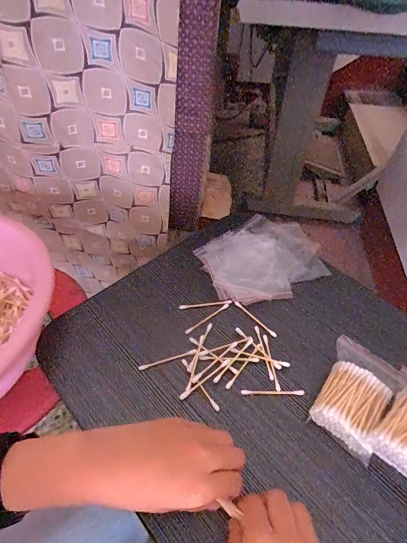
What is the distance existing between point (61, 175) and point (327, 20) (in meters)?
0.589

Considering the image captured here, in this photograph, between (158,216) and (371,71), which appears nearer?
(158,216)

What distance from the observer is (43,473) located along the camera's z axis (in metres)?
0.242

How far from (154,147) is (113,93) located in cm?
9.4

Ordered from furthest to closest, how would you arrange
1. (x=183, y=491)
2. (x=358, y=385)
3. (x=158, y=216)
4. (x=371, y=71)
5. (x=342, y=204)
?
(x=371, y=71) → (x=342, y=204) → (x=158, y=216) → (x=358, y=385) → (x=183, y=491)

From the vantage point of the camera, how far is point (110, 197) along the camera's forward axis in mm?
590

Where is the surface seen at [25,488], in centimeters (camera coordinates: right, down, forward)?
(-12.9, 15.7, 23.5)

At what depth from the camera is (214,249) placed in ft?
1.611

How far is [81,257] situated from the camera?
773 mm

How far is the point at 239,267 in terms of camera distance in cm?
46.5

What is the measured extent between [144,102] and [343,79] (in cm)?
172.7

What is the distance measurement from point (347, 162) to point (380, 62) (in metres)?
0.749

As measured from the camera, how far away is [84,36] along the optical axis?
42.1 cm

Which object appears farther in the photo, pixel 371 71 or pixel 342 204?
pixel 371 71

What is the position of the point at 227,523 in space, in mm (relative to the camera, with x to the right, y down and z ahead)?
(20, 217, 280)

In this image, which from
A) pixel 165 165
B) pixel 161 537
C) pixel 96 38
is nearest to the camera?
pixel 161 537

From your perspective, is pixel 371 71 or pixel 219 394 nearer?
pixel 219 394

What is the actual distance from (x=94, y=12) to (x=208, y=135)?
21.5 cm

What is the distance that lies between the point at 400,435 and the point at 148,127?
499 mm

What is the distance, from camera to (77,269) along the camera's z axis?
2.649 ft

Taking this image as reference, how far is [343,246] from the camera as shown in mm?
1243

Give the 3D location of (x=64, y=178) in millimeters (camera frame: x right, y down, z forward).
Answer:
(-232, -156, 546)

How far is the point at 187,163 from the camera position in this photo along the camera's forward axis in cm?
54.4
